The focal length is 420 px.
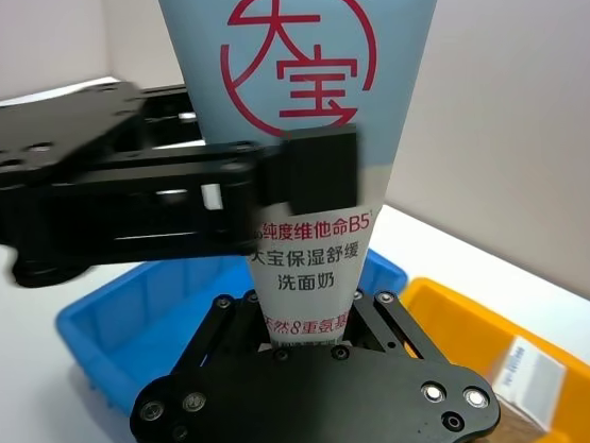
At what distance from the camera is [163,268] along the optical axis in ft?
1.19

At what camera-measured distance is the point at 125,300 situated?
33.9cm

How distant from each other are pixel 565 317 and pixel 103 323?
0.46 metres

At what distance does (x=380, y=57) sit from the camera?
88 mm

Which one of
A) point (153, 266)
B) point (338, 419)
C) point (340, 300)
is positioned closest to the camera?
point (338, 419)

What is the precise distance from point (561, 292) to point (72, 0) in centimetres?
89.4

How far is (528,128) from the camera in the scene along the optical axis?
16.87 inches

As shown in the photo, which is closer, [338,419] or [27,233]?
[27,233]

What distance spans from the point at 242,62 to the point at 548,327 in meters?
0.47

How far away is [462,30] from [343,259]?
39.7 centimetres

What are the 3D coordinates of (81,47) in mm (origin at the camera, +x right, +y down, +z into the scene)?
(-413, -337, 789)

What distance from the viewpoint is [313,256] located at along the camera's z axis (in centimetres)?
11.5

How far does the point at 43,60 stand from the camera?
751 millimetres

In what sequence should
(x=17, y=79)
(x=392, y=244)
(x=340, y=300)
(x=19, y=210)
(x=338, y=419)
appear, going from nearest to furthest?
(x=19, y=210), (x=338, y=419), (x=340, y=300), (x=392, y=244), (x=17, y=79)

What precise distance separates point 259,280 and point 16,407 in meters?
0.30

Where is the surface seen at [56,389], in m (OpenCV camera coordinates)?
(-0.187, 0.132, 0.326)

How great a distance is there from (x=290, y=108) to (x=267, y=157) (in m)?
0.01

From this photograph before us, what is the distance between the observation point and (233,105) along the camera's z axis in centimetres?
9.3

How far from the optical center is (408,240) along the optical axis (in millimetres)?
519

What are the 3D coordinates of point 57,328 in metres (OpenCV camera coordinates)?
(-0.165, 0.075, 0.287)

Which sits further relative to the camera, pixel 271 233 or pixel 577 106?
pixel 577 106

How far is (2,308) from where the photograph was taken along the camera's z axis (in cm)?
37.7

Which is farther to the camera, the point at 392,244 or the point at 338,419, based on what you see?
the point at 392,244
